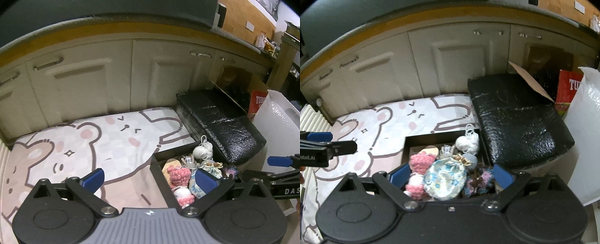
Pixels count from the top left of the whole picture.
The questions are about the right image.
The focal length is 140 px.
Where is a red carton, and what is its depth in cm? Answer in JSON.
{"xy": [568, 86], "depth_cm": 30.9}
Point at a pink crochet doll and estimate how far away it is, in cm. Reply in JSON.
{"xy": [419, 164], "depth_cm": 28.7}
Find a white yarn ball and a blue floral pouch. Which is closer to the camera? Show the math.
White yarn ball: at (467, 142), depth ≈ 33.1 cm
Blue floral pouch: at (446, 180), depth ≈ 25.9 cm
Compare the depths: 25.9 < 33.1
Closer: blue floral pouch
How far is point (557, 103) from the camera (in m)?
0.33
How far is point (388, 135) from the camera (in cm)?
44.8
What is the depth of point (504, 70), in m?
0.48
